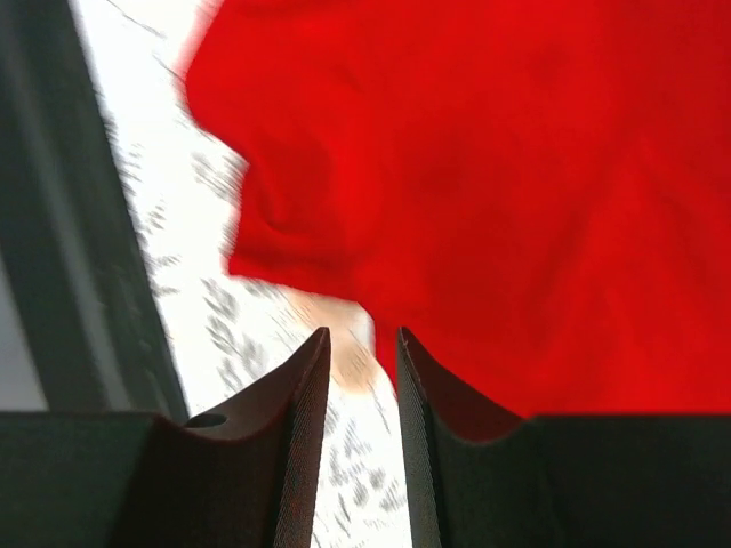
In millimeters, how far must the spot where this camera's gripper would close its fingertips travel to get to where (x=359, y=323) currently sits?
89

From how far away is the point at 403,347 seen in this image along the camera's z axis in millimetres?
123

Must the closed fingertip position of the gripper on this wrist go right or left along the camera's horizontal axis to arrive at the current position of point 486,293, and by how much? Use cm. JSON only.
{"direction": "right", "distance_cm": 5.9}

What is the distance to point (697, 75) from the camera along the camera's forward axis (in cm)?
17.5

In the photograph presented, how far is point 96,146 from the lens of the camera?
0.267 metres

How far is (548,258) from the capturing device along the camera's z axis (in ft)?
0.669

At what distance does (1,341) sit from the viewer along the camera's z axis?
320 mm

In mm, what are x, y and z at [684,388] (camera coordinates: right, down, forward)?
(142, 49, 198)

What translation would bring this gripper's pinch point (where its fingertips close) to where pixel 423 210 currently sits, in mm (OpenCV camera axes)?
(29, -52, 67)

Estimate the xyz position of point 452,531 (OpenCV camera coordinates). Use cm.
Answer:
(1.2, 3.5, 6.1)

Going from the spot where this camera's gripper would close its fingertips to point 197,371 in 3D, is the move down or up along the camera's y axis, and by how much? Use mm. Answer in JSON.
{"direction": "down", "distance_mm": 38}

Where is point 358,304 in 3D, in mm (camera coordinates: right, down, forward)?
(-4, 13, 235)

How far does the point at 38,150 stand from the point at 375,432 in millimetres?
271

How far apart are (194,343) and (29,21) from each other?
8.49 inches

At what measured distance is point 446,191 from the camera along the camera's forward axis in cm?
21.2

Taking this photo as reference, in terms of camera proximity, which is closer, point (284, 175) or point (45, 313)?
point (284, 175)

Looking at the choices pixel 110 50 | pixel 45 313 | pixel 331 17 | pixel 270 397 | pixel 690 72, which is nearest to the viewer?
pixel 270 397

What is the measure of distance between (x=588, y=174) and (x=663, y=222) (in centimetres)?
3.6

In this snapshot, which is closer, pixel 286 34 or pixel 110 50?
pixel 286 34

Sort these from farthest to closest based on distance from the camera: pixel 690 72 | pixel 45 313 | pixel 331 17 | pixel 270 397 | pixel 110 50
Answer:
pixel 45 313
pixel 110 50
pixel 331 17
pixel 690 72
pixel 270 397

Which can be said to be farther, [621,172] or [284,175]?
[284,175]

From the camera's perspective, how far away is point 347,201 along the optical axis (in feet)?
0.744

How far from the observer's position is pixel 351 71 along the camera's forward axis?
0.214 metres

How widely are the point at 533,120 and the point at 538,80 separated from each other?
0.65 inches

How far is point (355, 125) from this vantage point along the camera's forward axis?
8.58 inches

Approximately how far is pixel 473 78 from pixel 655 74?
72 millimetres

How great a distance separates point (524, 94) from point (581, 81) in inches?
0.91
